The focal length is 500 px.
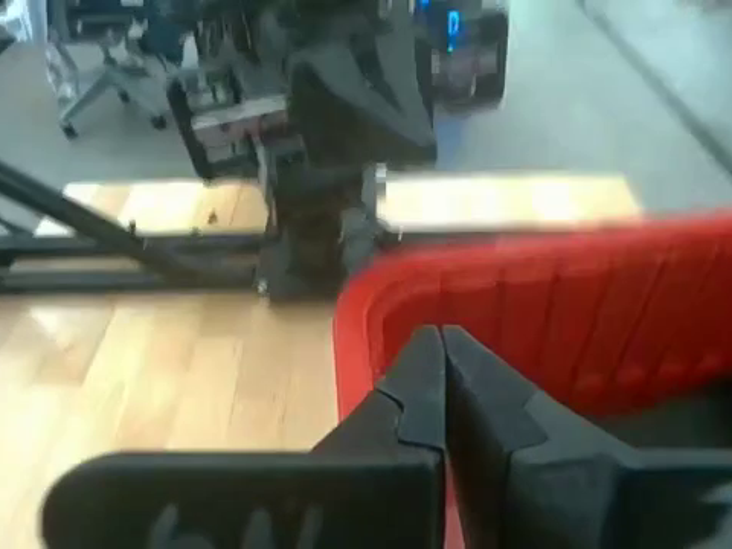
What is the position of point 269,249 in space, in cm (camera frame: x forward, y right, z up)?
(54.8, -10.5, 2.8)

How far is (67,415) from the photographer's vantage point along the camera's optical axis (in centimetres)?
45.1

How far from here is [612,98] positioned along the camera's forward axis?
7.718ft

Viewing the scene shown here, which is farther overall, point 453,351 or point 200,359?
point 200,359

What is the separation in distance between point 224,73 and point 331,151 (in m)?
0.07

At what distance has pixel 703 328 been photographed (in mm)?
335

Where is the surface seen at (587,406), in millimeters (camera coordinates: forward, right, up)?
(383, 177, -105)

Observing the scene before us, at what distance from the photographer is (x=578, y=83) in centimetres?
245.5

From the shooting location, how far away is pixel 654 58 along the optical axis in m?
2.62

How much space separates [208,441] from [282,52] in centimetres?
32.1

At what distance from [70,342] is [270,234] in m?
0.22

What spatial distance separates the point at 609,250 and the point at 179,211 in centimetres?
52.0

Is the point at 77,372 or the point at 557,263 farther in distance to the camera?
the point at 77,372

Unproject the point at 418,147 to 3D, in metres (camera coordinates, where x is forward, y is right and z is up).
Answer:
(0.208, 0.023, 0.054)

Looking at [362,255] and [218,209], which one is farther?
[218,209]

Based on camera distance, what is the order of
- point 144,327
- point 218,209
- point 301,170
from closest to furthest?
point 301,170 → point 144,327 → point 218,209

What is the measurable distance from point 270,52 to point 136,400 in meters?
0.34

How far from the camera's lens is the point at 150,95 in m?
2.41

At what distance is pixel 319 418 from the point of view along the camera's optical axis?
43.9 cm

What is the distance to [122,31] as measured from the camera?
2173 millimetres

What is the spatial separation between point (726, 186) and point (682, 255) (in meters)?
2.04

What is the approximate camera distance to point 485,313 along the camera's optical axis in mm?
298

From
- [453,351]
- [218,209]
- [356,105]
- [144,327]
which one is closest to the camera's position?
[453,351]
